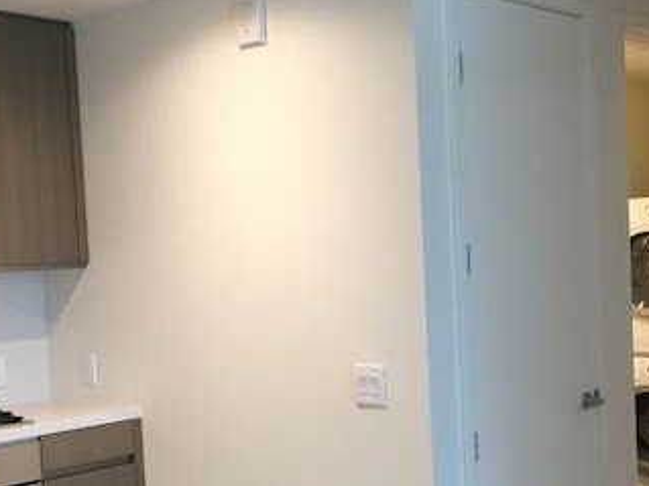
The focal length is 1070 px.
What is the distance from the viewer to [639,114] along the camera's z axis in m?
6.64

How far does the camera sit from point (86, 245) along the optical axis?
13.8 ft

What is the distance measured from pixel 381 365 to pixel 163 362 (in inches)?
41.5

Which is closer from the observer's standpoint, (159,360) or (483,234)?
(483,234)

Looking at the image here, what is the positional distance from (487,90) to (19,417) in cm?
199

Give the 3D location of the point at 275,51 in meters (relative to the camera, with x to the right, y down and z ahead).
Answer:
(-0.15, -0.60, 3.44)

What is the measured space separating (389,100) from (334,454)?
111cm

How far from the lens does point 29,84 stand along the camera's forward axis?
13.3 feet

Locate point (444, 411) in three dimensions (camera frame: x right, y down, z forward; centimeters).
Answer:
(35, 50, 311)

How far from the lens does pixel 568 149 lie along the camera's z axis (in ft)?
12.0

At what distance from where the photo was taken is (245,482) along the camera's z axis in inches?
143

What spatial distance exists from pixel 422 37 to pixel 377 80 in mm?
180

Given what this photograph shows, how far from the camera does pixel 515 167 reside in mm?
3424

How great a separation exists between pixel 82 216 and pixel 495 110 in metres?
1.72

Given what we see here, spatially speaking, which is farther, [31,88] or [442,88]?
[31,88]

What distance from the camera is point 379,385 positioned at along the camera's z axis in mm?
3181

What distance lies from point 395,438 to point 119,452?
127cm

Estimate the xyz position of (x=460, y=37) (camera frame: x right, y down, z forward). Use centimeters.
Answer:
(41, -61, 323)

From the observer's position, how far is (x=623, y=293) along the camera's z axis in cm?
391

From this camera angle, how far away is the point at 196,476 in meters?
3.80
